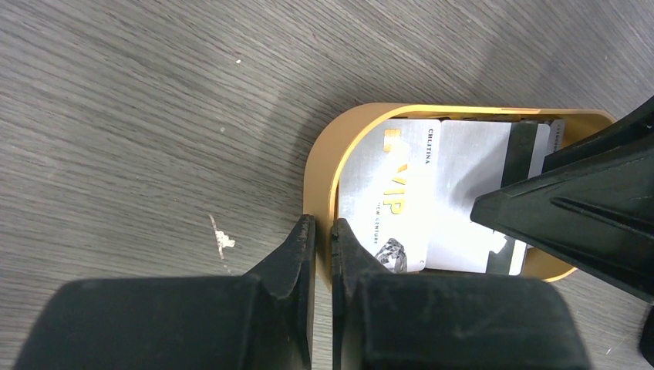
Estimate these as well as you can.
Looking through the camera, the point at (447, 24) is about 17.8cm away.
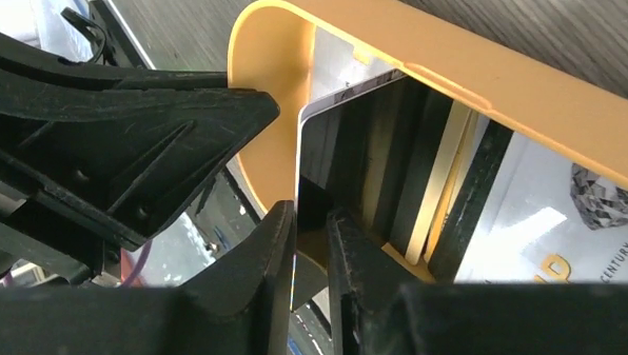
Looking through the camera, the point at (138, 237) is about 18.6cm away.
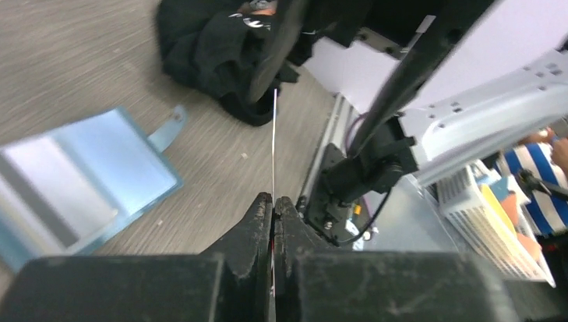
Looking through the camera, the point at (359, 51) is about 70.2cm away.
